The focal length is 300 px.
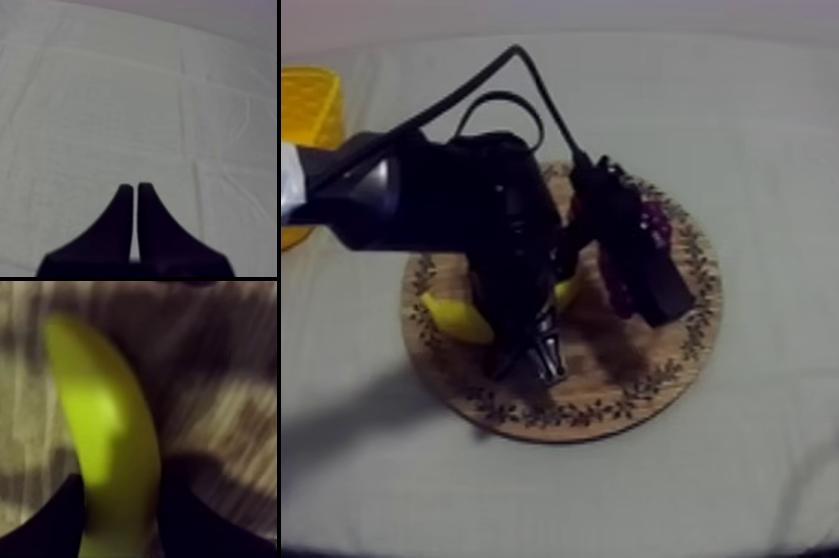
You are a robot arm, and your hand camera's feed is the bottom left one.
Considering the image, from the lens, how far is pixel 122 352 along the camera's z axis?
0.137m

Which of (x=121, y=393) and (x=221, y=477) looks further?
(x=221, y=477)

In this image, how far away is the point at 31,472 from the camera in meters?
0.166

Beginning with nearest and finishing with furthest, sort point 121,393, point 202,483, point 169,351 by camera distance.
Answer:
point 121,393
point 169,351
point 202,483

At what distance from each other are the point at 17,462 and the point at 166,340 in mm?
107

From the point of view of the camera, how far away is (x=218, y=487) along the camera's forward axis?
154 millimetres

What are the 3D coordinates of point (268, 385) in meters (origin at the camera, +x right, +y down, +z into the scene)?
(0.062, -0.016, 0.133)

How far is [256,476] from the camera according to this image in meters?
0.147

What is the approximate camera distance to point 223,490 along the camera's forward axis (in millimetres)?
154

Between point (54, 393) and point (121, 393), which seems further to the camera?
point (54, 393)

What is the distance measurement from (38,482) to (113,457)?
77mm

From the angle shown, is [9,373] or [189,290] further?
[9,373]

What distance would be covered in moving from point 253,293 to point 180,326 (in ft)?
0.123

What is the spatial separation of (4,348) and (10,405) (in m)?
0.031

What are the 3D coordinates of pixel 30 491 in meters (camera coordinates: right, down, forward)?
(-0.064, 0.044, 0.170)

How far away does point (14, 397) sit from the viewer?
0.152 meters

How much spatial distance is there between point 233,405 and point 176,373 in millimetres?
31

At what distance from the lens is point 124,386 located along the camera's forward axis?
11.2 centimetres

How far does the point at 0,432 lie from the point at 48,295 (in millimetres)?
81

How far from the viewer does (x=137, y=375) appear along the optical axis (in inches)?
5.50

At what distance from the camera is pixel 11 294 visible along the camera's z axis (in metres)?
0.133

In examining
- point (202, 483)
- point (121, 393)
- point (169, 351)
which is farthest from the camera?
point (202, 483)

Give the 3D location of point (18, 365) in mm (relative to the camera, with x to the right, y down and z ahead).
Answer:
(-62, -28, 146)
